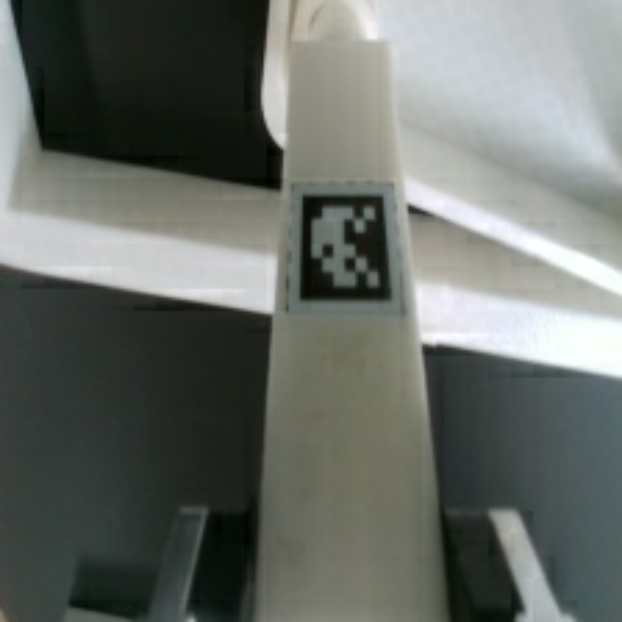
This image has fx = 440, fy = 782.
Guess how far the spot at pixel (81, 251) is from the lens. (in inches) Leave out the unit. 8.1
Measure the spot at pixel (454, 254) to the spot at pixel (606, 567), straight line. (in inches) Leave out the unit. 8.8
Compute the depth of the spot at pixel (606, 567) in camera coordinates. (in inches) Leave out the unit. 12.7
